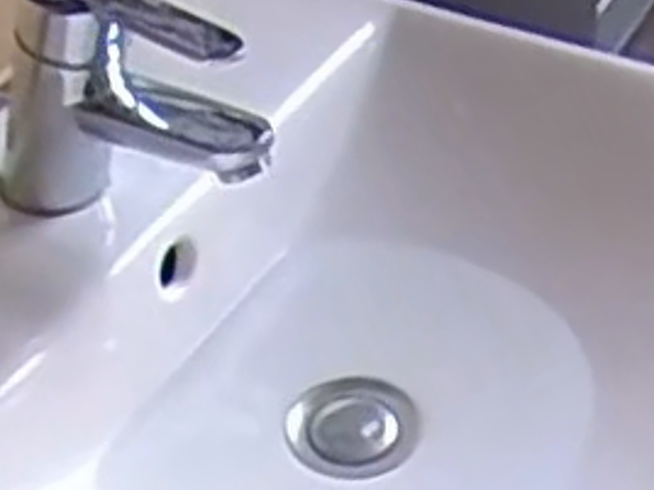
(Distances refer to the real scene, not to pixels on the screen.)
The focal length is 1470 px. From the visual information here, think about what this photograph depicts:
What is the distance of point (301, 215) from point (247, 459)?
0.402 feet

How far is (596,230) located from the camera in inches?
27.66

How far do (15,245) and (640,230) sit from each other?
0.921 feet

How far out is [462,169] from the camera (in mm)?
717

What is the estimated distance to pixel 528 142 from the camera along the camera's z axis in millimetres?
721

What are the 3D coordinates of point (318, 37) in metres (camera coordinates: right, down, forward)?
(-0.004, -0.111, 0.797)

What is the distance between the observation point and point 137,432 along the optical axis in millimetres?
636

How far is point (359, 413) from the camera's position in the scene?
0.680 m

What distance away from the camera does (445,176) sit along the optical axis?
2.355 feet

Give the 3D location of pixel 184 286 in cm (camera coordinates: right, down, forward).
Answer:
(-6.1, 1.8, 67.1)

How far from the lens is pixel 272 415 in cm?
66.7

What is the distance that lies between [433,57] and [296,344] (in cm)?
16.6

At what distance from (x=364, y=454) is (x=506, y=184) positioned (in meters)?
0.150

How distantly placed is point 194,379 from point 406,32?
0.212m

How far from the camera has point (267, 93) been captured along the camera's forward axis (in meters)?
0.782

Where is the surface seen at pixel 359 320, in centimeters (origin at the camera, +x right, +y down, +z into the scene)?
(1.6, 3.5, 69.4)

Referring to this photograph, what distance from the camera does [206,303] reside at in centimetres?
67.7
